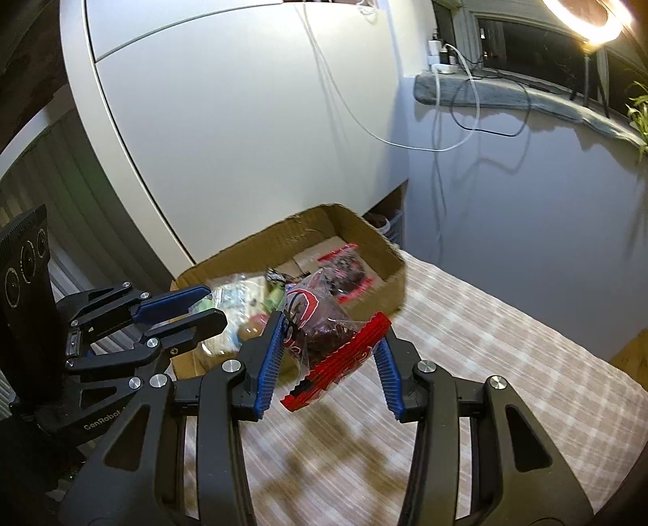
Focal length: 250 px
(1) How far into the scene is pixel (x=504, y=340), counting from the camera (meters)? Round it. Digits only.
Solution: 0.20
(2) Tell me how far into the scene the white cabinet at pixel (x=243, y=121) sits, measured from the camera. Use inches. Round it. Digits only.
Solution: 13
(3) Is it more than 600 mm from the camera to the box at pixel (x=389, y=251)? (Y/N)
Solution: N
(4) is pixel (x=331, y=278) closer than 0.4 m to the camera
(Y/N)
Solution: Y
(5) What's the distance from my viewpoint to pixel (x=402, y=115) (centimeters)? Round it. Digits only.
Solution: 58
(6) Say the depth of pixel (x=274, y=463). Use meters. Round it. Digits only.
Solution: 0.17
